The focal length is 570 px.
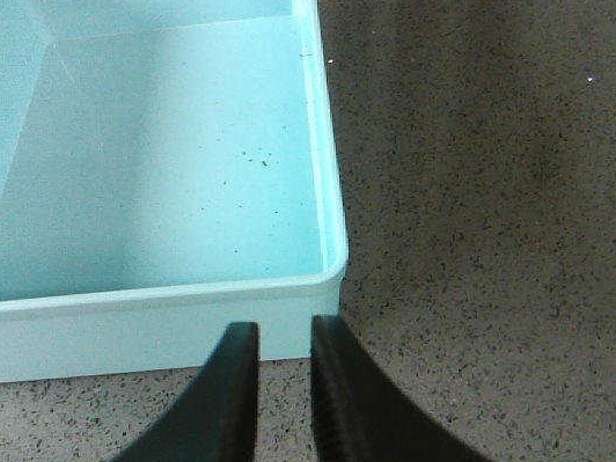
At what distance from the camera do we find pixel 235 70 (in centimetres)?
43.8

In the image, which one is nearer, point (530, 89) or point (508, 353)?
point (508, 353)

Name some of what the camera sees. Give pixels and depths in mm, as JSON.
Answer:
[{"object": "blue box", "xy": [328, 167], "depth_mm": 251}]

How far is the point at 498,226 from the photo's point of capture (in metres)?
0.35

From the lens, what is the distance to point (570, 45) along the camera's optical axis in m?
0.43

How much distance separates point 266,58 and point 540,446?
12.72 inches

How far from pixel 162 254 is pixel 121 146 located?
0.10m

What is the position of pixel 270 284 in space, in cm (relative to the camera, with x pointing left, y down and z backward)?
(1.5, 2.1, -22.0)

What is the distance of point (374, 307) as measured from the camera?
322 millimetres

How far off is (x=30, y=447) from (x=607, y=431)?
0.29 m

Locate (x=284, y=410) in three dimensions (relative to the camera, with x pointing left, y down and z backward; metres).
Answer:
(0.012, 0.092, -0.295)

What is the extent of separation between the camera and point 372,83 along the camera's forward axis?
0.42 meters

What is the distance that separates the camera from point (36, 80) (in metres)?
0.45

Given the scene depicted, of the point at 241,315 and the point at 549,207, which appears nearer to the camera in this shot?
the point at 241,315

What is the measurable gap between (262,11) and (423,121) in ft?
0.57

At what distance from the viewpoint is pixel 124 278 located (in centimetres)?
34.2

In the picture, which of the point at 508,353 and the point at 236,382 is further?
the point at 508,353

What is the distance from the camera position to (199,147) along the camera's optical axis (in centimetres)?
39.5
